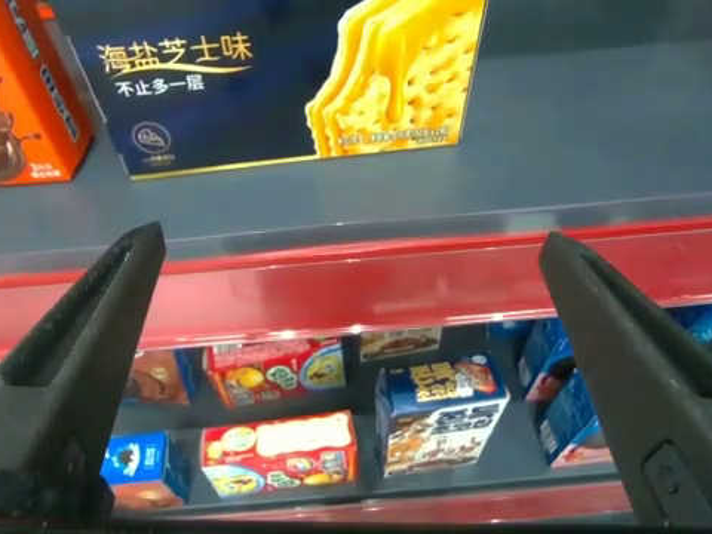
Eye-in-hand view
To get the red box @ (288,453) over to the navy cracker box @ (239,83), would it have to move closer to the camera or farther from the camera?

closer

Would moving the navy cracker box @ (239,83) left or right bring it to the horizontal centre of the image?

right

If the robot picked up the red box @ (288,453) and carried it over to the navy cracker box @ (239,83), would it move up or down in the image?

up

